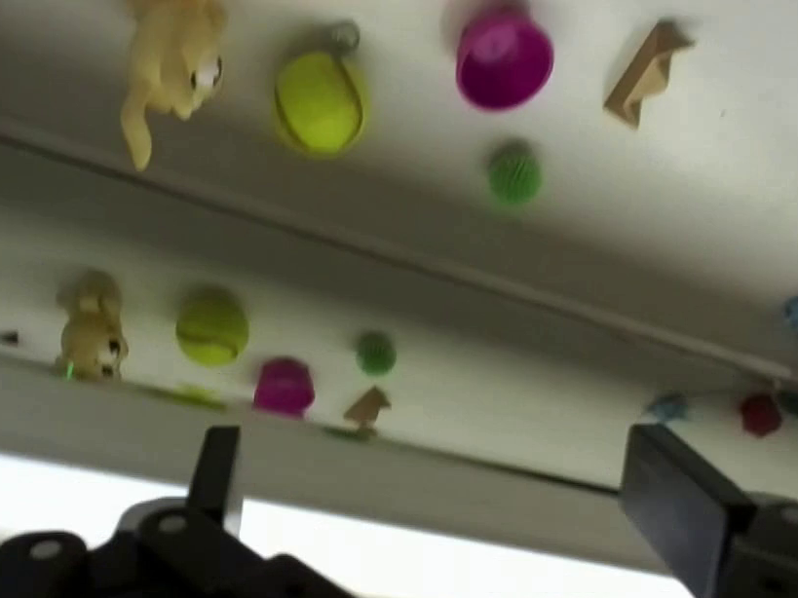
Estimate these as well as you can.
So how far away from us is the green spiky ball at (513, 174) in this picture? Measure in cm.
52.3 centimetres
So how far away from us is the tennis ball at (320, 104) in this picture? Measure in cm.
43.5 centimetres
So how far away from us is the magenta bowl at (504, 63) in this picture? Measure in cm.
44.5 centimetres
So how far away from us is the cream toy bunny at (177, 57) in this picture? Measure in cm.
36.8 centimetres
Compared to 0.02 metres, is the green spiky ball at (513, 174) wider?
yes
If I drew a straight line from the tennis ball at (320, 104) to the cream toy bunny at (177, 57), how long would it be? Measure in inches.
4.0 inches
